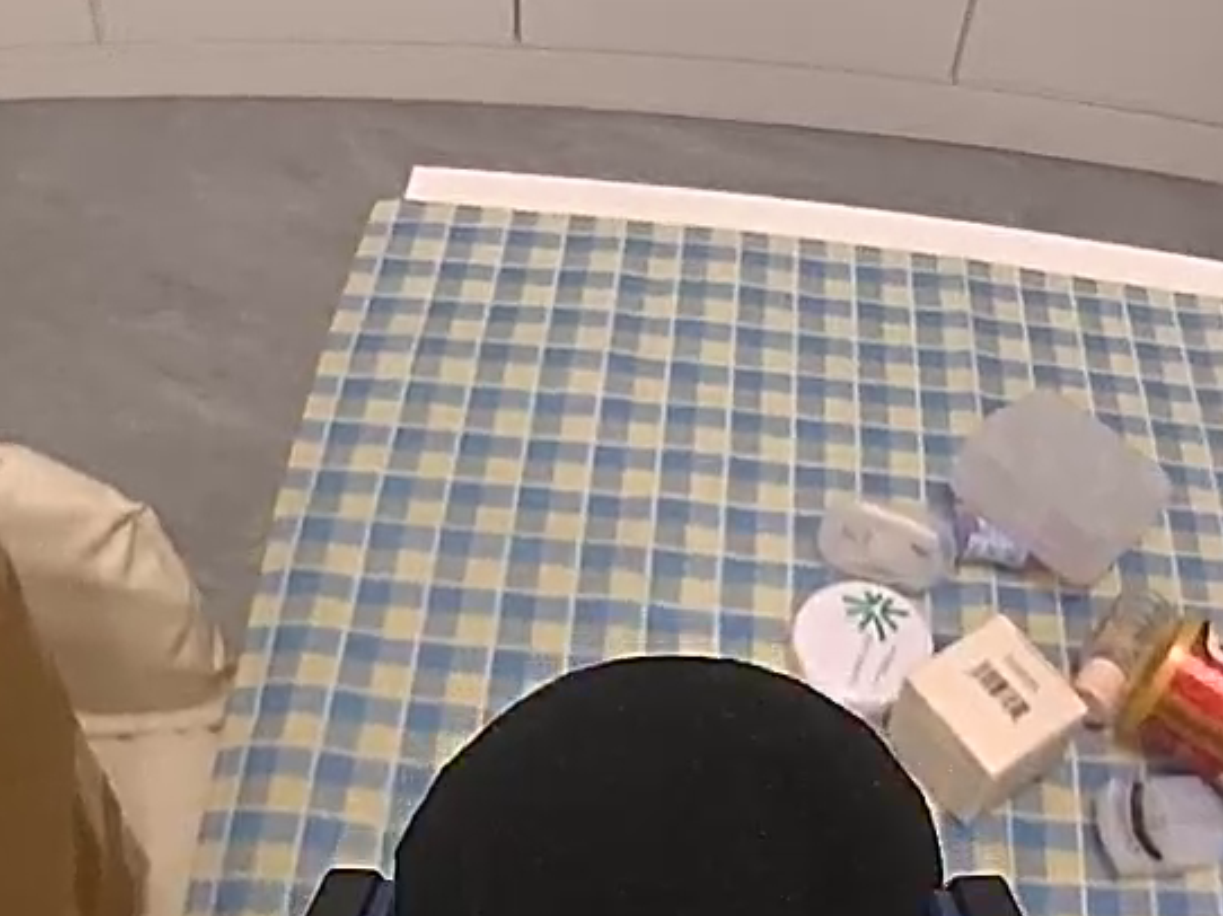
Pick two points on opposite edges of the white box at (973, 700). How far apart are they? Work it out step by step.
Actual span ≈ 5.9 cm
Opposite edges: (939, 653), (1032, 783)
Span in pixels = √((1032 − 939)² + (783 − 653)²) = 160 px
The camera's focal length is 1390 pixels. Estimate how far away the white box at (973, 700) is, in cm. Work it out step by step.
Depth = focal length × actual span ÷ span in pixels = 1390 × 5.9 ÷ 160 = 51.3 cm
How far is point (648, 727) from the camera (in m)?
0.118
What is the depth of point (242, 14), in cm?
134.9
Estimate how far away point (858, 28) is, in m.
1.355
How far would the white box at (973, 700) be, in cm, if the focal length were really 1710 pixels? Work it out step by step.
Depth = focal length × actual span ÷ span in pixels = 1710 × 5.9 ÷ 160 = 63.1 cm
